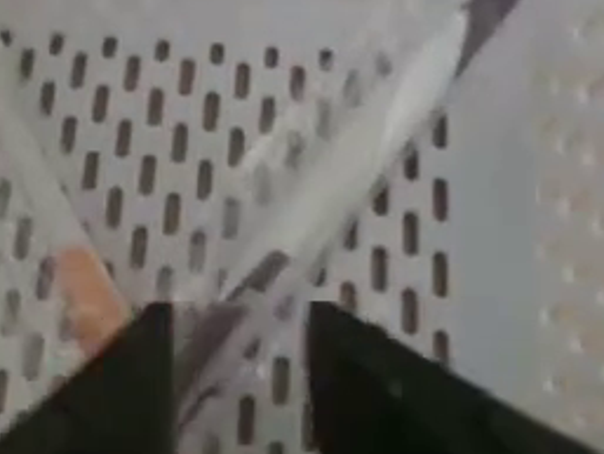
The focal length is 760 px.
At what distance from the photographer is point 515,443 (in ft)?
0.226

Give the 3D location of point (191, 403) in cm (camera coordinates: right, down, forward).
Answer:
(-1.9, 2.9, 12.7)

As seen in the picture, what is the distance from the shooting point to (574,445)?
0.070 metres

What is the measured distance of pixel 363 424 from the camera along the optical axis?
85 millimetres

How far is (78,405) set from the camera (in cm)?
6.9

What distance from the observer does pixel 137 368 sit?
7.9 centimetres

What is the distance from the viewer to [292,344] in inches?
5.28

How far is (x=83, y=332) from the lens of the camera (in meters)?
0.131

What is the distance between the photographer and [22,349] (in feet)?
0.424

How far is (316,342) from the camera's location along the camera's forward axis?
3.94 inches

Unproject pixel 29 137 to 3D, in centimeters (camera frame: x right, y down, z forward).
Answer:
(-5.3, -1.7, 14.0)
